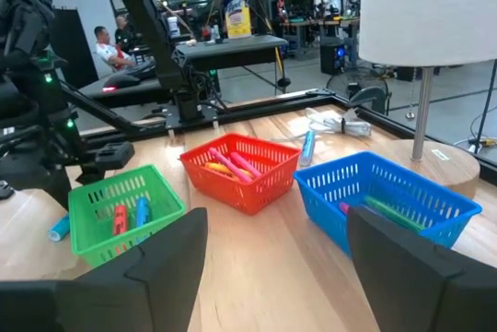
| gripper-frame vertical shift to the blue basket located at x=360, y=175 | Down by 0.089 meters. |
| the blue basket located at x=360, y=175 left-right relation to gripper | Right. |
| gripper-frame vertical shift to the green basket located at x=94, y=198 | Down by 0.125 meters. |
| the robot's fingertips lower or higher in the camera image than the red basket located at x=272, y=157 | Lower. |
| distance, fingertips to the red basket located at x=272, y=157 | 0.346 meters. |
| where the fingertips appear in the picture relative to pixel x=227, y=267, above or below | Above. |
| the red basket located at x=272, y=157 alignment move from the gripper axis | Right by 0.023 meters, then down by 0.088 meters. |
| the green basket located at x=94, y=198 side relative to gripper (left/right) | Left. |
